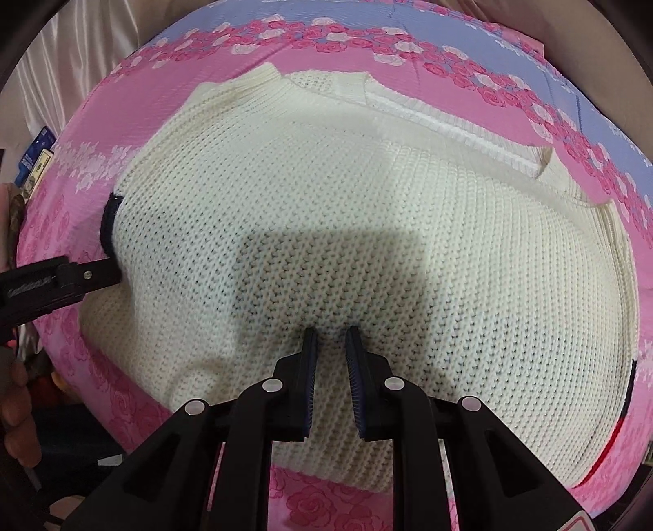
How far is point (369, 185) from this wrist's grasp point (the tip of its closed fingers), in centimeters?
8.8

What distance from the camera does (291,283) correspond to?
0.375 ft

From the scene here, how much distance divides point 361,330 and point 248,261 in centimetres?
6.1

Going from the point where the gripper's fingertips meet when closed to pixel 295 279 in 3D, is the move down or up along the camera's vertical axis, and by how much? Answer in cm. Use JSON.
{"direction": "up", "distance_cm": 3.5}

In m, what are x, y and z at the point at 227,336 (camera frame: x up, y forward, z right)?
(-0.029, 0.112, -0.048)

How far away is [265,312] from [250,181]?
0.07 m

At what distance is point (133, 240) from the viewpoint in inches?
4.42

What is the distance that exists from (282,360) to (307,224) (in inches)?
2.53

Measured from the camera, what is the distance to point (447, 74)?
7.85 inches

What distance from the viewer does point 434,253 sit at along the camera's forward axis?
0.12m

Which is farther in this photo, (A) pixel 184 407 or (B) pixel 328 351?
(B) pixel 328 351

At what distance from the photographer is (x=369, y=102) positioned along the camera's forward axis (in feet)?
0.54

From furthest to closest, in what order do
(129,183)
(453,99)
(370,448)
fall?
(453,99) > (129,183) > (370,448)

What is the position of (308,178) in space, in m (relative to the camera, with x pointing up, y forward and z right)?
(0.053, 0.130, -0.011)

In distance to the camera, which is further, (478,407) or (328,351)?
(328,351)

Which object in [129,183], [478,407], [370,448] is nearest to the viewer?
[478,407]

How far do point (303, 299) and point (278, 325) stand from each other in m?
0.02

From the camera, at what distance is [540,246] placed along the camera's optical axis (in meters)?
0.12

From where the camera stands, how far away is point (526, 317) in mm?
105

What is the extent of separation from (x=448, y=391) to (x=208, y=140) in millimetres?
200

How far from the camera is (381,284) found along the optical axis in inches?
4.50

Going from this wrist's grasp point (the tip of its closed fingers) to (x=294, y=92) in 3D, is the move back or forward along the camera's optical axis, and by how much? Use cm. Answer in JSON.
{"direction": "forward", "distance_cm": 3.6}

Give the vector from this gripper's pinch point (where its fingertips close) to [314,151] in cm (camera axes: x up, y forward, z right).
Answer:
(11.2, 1.0, -0.9)

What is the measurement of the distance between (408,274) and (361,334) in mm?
35

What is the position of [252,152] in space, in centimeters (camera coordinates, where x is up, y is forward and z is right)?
(7.4, 13.5, -4.6)

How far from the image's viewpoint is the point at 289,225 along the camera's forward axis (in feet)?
0.39
